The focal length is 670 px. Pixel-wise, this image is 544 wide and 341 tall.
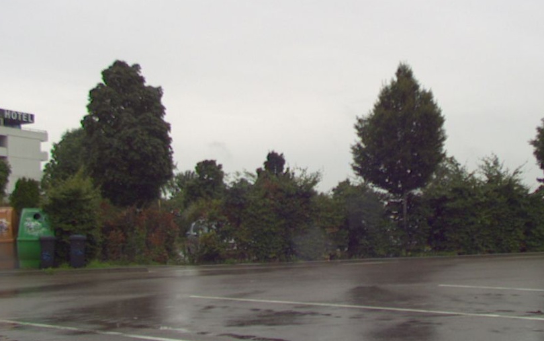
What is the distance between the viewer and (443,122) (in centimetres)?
2299

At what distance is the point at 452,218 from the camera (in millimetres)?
22768

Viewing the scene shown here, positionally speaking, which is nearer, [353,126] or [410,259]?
[410,259]

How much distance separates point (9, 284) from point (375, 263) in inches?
441

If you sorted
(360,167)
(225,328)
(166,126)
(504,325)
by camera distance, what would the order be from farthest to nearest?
(166,126) > (360,167) > (225,328) > (504,325)

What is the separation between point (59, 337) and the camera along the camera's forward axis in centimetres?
1903

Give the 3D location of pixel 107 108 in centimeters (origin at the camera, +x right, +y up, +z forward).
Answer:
(-566, 206, 2363)

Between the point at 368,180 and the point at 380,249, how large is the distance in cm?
245

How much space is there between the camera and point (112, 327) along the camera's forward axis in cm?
2355

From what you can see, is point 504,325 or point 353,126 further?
point 353,126

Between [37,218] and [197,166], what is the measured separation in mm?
34664

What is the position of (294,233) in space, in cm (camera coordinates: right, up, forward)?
(74, -200, 2160)

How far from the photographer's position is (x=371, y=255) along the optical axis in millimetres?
22096

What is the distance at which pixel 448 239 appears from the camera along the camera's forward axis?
74.8ft

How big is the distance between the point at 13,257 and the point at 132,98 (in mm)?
7195

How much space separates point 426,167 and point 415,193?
1.78 metres

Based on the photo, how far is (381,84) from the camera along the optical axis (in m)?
23.7

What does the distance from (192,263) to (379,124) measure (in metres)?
7.67

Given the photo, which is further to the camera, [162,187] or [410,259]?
[162,187]

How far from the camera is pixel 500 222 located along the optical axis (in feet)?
75.6

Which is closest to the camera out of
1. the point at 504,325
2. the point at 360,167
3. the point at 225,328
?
the point at 504,325

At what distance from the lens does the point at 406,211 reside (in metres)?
23.1

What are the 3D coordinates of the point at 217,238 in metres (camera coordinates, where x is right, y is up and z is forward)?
(-1.74, -2.15, 21.83)
